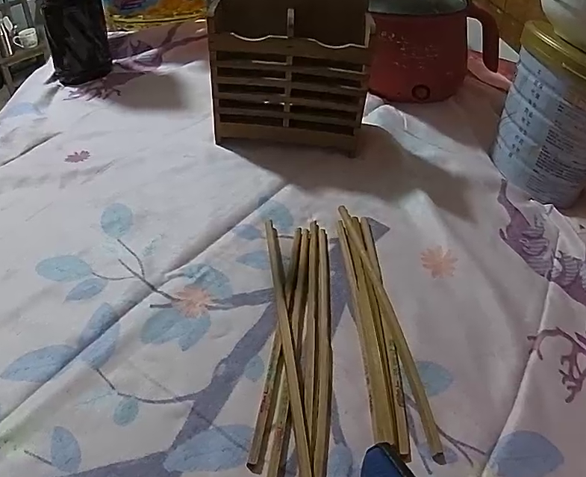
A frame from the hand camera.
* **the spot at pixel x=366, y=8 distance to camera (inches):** 15.8
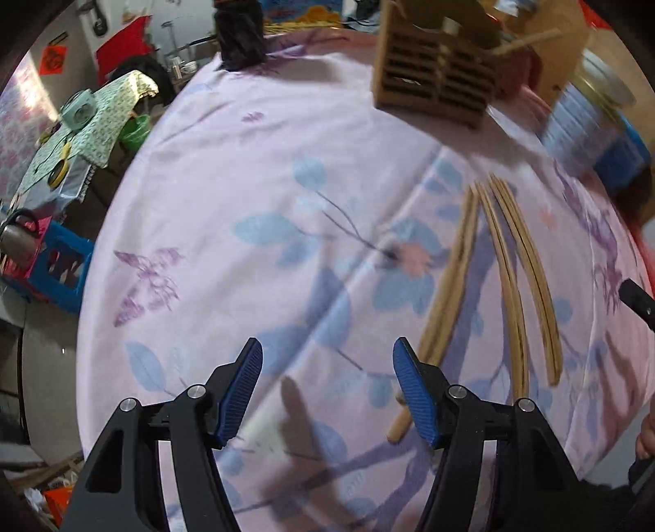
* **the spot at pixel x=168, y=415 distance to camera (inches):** 2.5
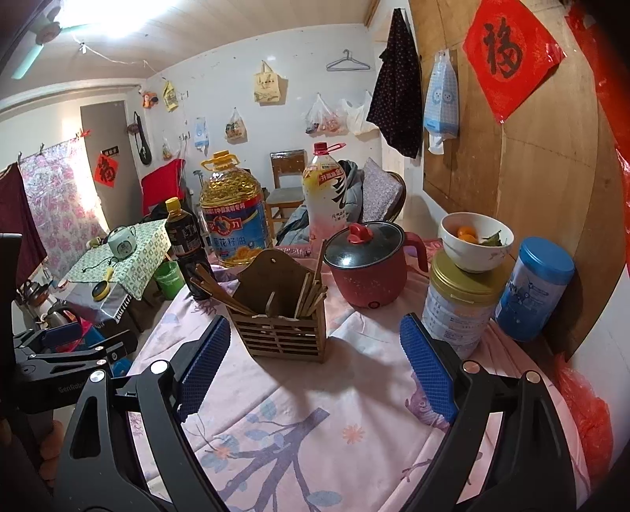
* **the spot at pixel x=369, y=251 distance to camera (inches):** 17.0
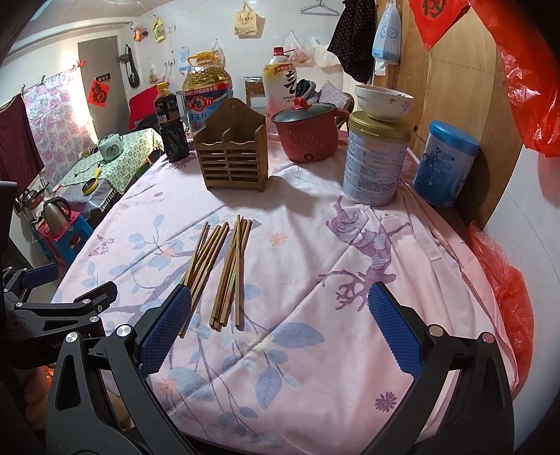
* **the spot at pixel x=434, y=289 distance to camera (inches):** 10.0
